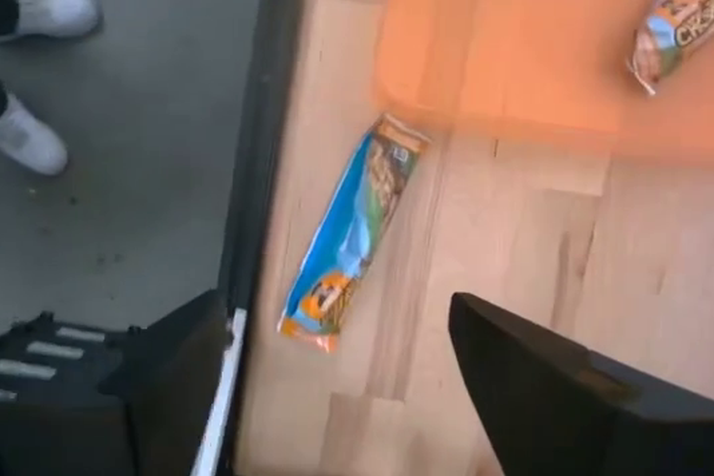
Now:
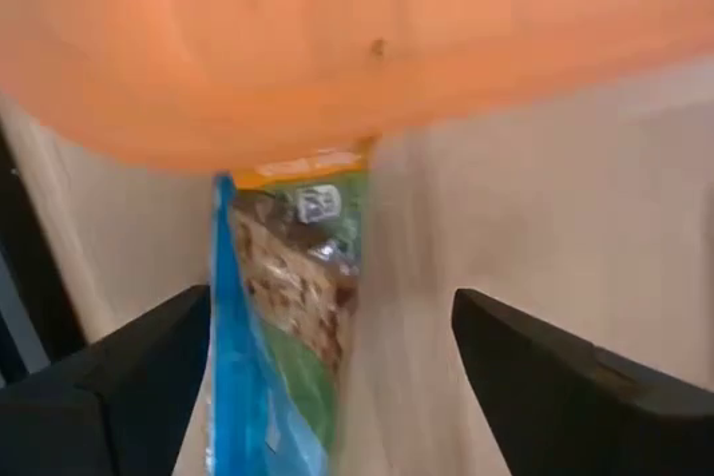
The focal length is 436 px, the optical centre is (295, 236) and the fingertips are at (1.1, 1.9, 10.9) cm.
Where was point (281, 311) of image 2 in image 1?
[375, 181]
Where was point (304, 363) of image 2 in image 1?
[375, 203]
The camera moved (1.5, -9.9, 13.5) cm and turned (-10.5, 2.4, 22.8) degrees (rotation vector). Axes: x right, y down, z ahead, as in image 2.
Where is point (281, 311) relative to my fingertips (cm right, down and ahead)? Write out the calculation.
Same point in image 1: (375, 181)
Lens distortion: small
With the camera's turn undone = (375, 181) rotated by (10.5, -2.4, -22.8) degrees = (315, 75)
Shift in y = 75 - 311 = -236 px
Pixels from centre = 75 - 236 = -161 px
Depth = (focal length · move down - pixels from centre · move ahead) / shift = (436 · (-9.9) - (-161) · 13.5) / (-236) = (-4316.4 - (-2173.5)) / (-236) = -2142.9 / (-236) = 9.1 cm
Right of the camera = (x - centre x) · depth / focal length = (281 - 295) · 9.1 / 436 = -0.3 cm
Down from the camera = (y - centre y) · depth / focal length = (311 - 236) · 9.1 / 436 = 1.6 cm
Offset = (right, down, depth) - fingertips = (-0.3, 1.6, 9.1) - (1.1, 1.9, 10.9) = (-1.4, -0.3, -1.8) cm
Between the fingers? yes
